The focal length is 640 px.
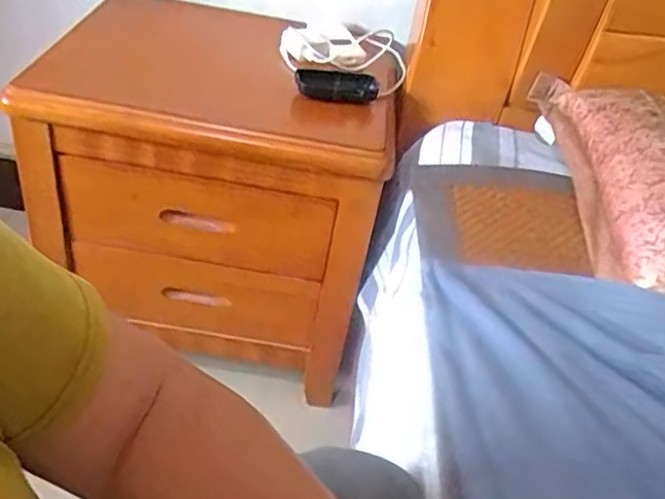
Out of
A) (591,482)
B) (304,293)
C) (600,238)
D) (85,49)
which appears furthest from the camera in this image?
(85,49)

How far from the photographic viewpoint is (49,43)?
114.6 cm

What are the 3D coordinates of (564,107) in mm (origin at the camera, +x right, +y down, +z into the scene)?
(299, -183, 830)

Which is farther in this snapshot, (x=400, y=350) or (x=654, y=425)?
(x=400, y=350)

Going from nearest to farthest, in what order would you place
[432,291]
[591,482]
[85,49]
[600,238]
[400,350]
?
[591,482] → [432,291] → [600,238] → [400,350] → [85,49]

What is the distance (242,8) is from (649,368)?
86.1cm

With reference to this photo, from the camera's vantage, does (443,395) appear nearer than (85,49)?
Yes

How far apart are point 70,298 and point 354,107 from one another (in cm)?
65.0

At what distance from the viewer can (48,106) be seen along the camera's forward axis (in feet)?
2.555

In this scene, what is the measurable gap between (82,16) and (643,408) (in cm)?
106.9

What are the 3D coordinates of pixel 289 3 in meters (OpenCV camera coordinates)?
(-0.072, -0.411, 1.075)

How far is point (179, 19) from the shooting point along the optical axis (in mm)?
1124

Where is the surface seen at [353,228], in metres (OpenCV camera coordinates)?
(0.029, -0.028, 0.878)

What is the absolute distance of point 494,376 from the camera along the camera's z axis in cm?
52.6

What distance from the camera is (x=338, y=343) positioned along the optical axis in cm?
103.1

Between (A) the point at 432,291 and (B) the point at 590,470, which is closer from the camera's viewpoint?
(B) the point at 590,470

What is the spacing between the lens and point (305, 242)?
2.928ft

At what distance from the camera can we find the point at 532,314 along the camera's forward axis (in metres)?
0.577

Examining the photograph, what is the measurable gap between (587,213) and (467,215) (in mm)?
125

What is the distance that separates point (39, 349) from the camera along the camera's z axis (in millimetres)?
276

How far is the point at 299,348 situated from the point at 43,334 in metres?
0.761

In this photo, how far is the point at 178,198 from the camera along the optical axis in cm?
86.4

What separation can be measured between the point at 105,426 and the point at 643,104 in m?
0.679
